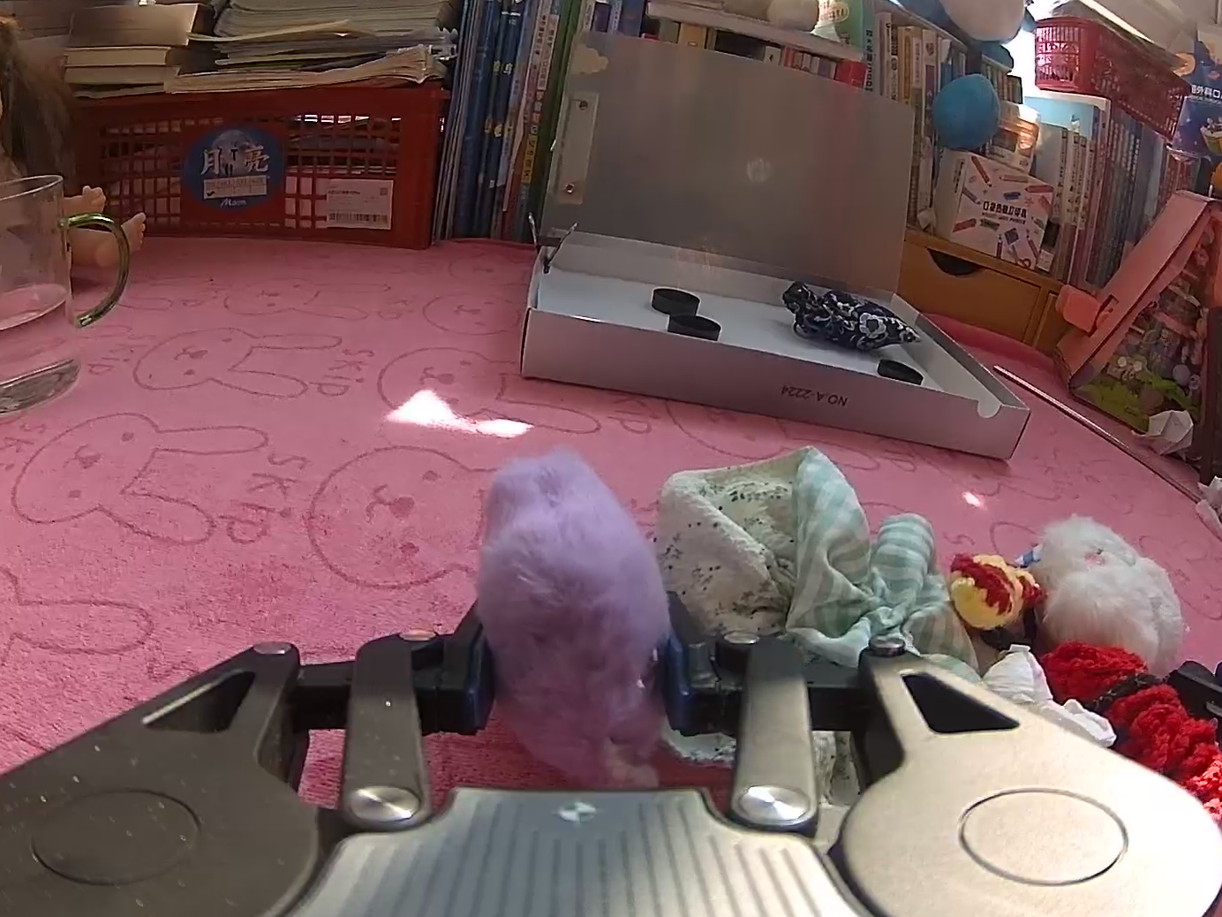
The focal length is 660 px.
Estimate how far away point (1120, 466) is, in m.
0.388
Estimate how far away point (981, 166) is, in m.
0.522
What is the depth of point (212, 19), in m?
0.420
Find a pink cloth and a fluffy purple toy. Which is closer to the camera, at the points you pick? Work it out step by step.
Pink cloth: at (283, 429), depth ~ 25.6 cm
Fluffy purple toy: at (573, 613), depth ~ 11.5 cm
Compare the depths: 11.5 < 25.6
Closer: fluffy purple toy
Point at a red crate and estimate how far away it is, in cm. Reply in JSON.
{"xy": [333, 162], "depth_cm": 49.7}
